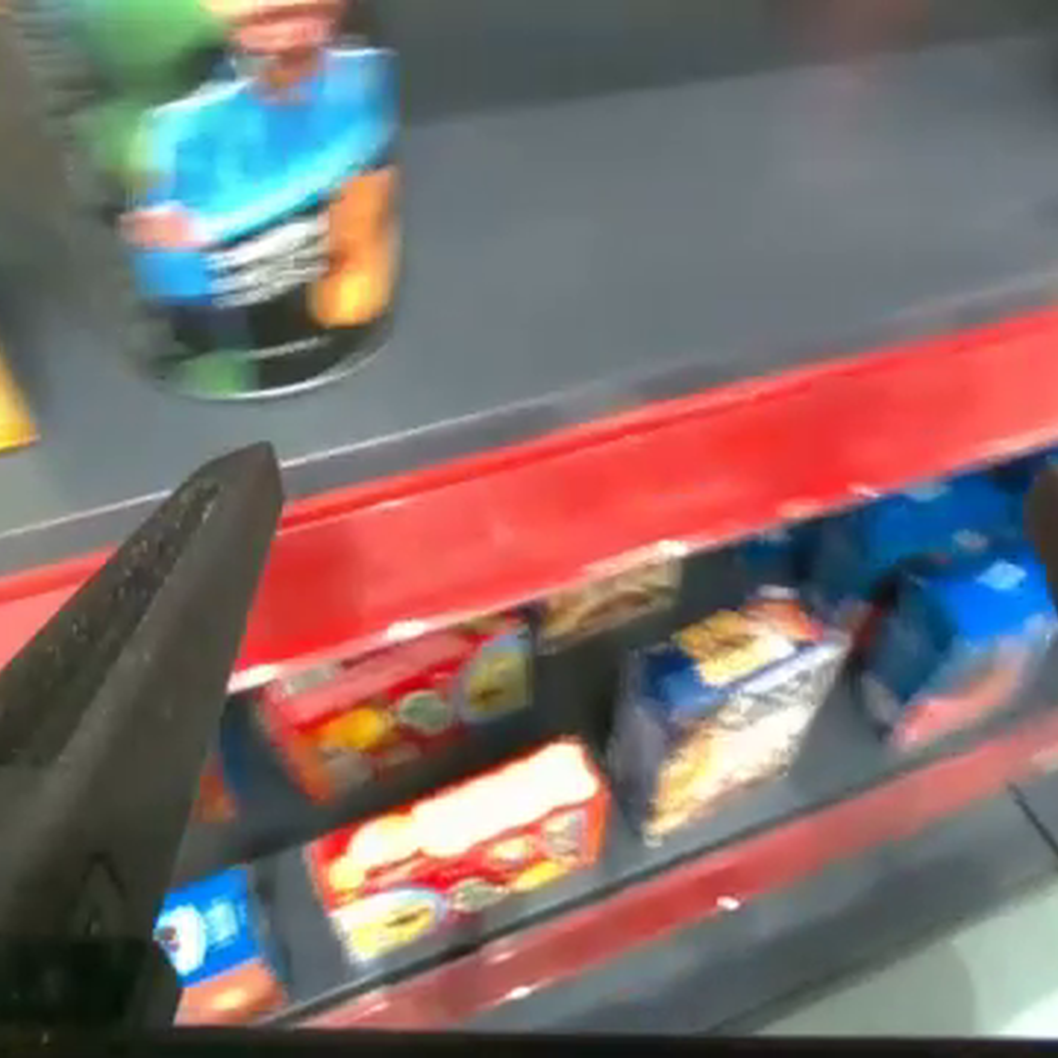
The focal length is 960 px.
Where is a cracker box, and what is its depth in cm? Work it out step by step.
Location: (489, 839)
Opposite edges: (327, 907), (604, 794)
Apparent span = sqrt((604 - 327)^2 + (907 - 794)^2) = 299 px
Actual span ≈ 14.4 cm
Depth = focal length * actual span / apparent span = 960 * 14.4 / 299 = 46.2 cm
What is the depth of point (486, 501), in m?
0.226
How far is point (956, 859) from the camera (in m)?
0.652
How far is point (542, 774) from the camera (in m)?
0.487
